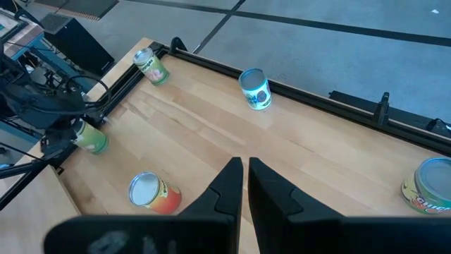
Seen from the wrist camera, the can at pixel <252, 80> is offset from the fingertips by 51 millimeters right.
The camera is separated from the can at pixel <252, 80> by 522 millimeters.
